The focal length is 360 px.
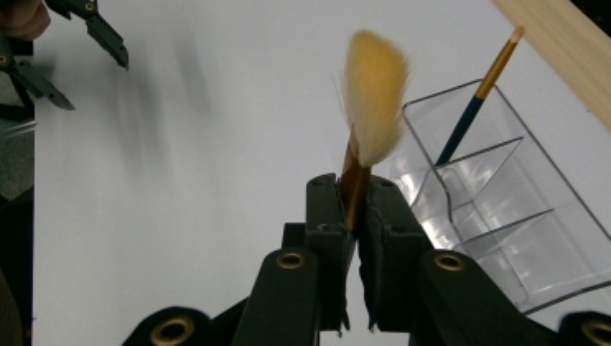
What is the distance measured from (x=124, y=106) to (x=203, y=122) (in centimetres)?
9.4

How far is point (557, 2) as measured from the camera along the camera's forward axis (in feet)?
1.358

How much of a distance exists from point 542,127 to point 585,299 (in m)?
0.148

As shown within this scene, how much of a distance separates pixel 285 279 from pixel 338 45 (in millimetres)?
356

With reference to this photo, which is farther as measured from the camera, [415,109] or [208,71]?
[208,71]

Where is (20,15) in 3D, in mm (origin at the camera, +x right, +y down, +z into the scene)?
(-235, -130, 300)

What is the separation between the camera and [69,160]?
35.4cm

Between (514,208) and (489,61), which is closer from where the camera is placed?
(514,208)

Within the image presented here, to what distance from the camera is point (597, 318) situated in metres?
0.055

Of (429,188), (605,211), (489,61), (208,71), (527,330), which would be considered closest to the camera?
(527,330)

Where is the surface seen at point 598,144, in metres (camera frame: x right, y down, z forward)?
(0.256, -0.025, 0.305)

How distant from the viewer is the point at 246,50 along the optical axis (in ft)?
1.301

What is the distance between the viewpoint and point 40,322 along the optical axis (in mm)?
284

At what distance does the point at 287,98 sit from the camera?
14.11 inches

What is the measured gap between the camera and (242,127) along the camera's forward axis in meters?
0.348

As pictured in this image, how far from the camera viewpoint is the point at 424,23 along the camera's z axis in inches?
15.11

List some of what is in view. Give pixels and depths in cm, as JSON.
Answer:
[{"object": "makeup brush", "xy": [371, 94], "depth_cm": 8.1}]
